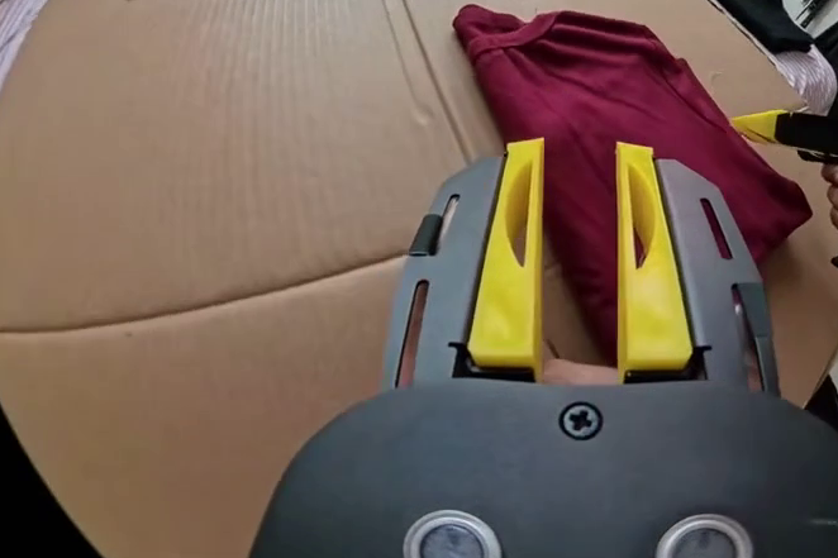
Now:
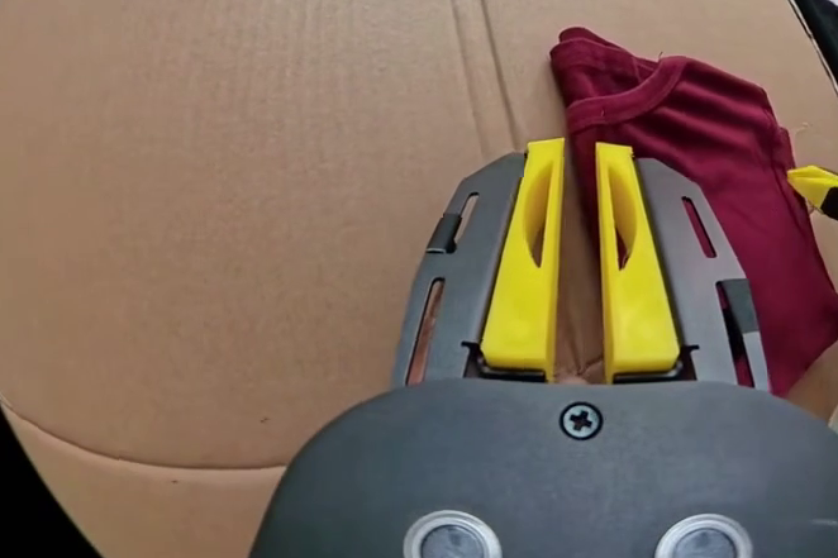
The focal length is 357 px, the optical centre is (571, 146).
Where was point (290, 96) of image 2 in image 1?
[279, 63]
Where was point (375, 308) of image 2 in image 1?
[331, 179]
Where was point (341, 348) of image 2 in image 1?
[302, 209]
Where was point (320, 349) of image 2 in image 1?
[286, 210]
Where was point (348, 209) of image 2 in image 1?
[316, 119]
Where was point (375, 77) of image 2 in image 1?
[336, 49]
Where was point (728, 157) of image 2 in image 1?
[625, 76]
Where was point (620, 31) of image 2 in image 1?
[520, 13]
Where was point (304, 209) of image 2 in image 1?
[285, 121]
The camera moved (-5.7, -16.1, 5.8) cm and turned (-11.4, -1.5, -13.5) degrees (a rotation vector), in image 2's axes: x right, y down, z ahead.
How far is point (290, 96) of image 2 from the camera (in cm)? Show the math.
Same point in image 1: (279, 63)
Lens distortion: too large to triangulate
Depth ≈ 19.2 cm
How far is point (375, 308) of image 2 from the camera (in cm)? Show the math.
Same point in image 1: (331, 179)
Lens distortion: too large to triangulate
Depth ≈ 18.1 cm
